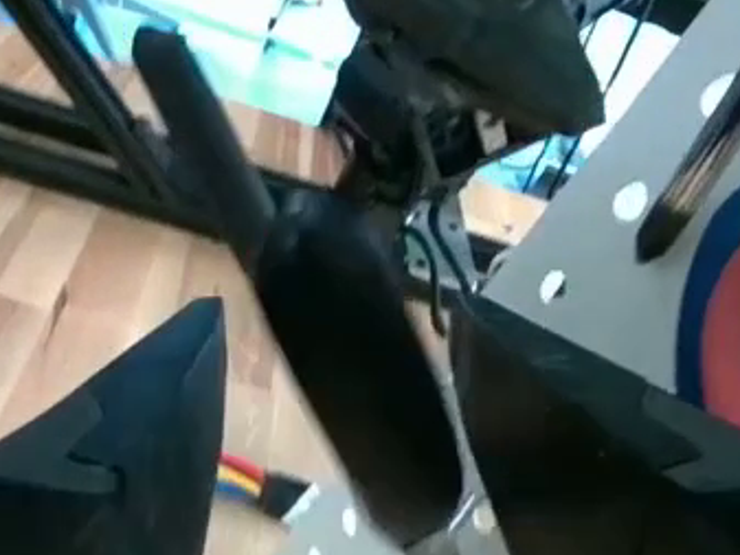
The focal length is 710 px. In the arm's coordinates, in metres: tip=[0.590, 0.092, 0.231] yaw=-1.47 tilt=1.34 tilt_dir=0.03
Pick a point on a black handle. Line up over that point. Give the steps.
Black handle: at (317, 301)
Spot straight below the gripper: below the picture
Error right in the picture: about -0.009 m
Error up in the picture: about -0.009 m, ignoring height (the point only appears above the landing spot because of the viewpoint)
Picture right, in the arm's axes = (cos(yaw), sin(yaw)) = (cos(-1.47), sin(-1.47)) = (0.101, -0.995)
Picture up, in the arm's axes = (-sin(yaw), cos(yaw)) = (0.995, 0.101)
Move = error right * picture right + error up * picture up = -0.009 * (0.101, -0.995) + (-0.009) * (0.995, 0.101) = (-0.010, 0.008) m
New position = tip + move = (0.590, 0.092) + (-0.010, 0.008) = (0.580, 0.100) m
Length of the move = sqrt((-0.010)^2 + 0.008^2) = 0.013 m
Already lined up (within 0.02 m)? 0.013 < 0.02, so yes
